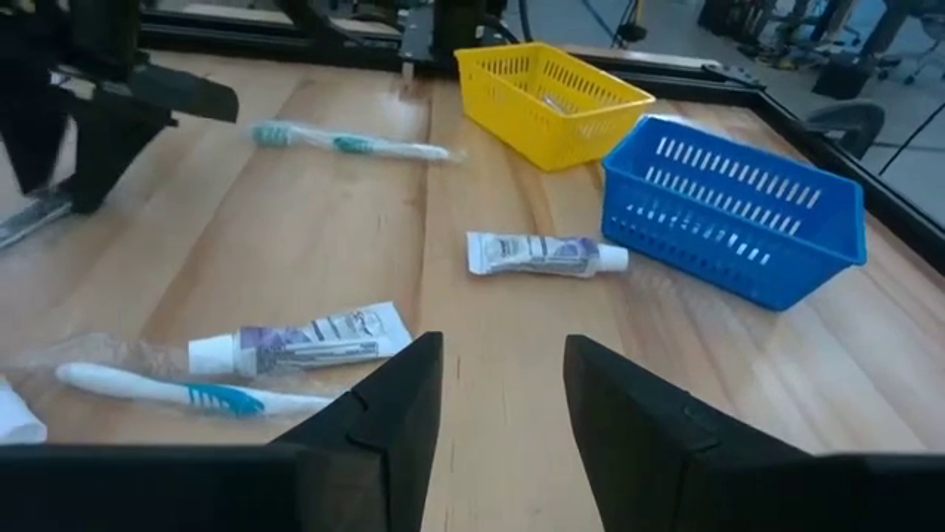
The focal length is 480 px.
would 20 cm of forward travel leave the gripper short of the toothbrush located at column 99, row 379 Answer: No.
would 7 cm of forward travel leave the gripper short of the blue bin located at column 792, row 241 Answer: Yes.
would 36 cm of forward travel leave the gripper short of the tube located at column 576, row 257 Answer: No.
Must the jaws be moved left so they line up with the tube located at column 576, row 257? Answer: No.
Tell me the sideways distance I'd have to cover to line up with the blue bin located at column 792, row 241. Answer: Right 16.8 cm.
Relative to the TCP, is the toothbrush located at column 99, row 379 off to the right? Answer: No.
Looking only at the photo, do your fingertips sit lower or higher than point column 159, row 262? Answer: Lower.
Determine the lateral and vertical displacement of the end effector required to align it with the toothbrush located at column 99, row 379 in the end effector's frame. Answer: Left 17.0 cm, then down 6.2 cm.
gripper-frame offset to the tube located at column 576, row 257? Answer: Right 5.4 cm, then down 4.1 cm, then forward 18.0 cm.
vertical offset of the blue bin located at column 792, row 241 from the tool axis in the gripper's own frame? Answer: Down 2.4 cm.
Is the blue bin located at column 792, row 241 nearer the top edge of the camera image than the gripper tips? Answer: Yes.
